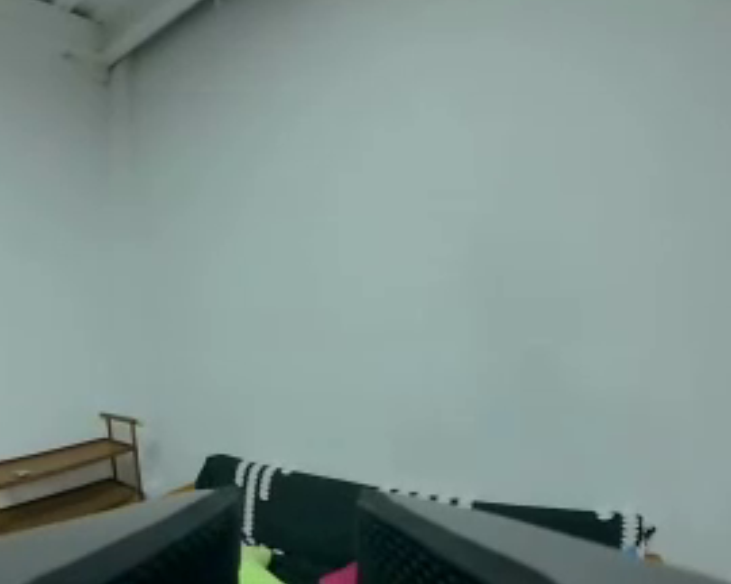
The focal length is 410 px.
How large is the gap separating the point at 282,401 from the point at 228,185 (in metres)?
0.922

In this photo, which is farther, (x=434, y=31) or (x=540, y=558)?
(x=434, y=31)

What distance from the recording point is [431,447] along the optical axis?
1.239 m

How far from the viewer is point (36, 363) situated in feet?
5.044

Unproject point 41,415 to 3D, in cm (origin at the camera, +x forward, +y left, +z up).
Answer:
(152.5, 151.0, -59.7)

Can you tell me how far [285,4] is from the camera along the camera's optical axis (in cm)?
151.2

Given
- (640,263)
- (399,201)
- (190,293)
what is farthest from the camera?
(190,293)

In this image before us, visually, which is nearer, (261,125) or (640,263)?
(640,263)

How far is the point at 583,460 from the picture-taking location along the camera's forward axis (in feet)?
3.428

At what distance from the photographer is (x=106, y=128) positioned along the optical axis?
6.567ft

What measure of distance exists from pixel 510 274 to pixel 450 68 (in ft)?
2.203

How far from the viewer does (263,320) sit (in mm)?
1533

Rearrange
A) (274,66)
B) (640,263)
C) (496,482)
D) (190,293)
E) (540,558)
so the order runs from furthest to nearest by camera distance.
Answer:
(190,293) → (274,66) → (496,482) → (640,263) → (540,558)

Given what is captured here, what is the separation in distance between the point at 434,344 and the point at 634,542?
0.786 m

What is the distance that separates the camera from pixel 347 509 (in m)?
1.280

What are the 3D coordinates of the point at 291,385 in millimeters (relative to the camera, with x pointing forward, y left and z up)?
(1476, 271, -348)

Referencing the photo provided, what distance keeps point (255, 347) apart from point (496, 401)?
2.966ft

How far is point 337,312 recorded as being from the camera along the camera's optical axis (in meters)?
1.394

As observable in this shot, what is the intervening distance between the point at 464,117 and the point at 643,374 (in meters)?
0.879

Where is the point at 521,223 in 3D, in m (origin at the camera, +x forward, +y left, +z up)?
(1.138, -0.441, 0.193)

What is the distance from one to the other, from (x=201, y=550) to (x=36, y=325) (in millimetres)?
2117

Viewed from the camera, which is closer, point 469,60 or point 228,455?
point 469,60

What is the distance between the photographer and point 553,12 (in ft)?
3.526
